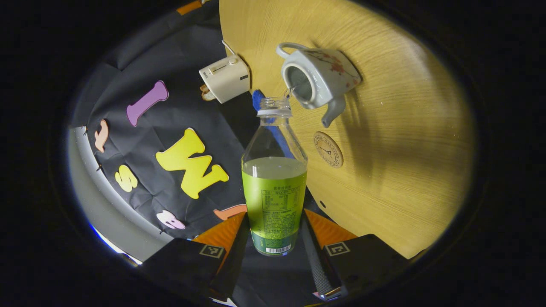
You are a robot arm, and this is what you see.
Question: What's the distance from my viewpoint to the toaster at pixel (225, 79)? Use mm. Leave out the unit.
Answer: 326

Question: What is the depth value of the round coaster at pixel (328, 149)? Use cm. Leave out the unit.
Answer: 29.0

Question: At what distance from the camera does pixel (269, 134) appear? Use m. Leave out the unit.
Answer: 0.101

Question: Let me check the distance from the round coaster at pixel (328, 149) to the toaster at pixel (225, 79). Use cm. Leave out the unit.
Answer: 36.0

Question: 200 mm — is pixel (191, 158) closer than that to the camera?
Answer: Nope.

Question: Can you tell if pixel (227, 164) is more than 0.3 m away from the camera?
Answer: Yep.

